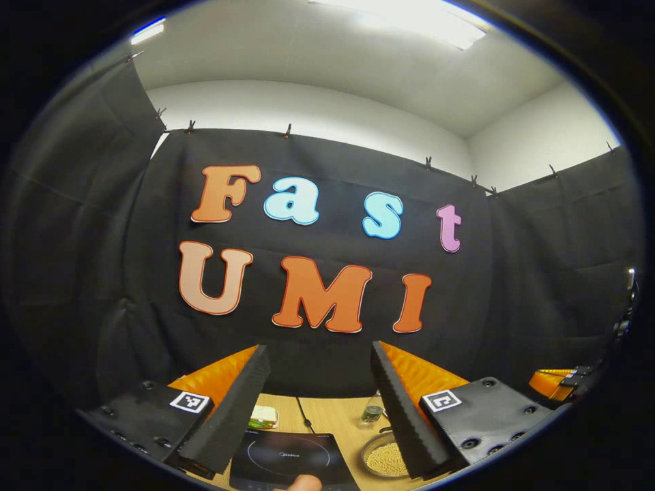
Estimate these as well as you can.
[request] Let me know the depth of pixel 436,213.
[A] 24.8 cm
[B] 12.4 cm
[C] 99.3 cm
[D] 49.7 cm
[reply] [C]
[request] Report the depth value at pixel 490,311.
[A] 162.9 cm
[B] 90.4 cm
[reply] [B]
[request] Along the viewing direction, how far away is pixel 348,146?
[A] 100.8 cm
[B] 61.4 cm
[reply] [A]
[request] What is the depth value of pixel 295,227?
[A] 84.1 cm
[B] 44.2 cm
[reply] [A]
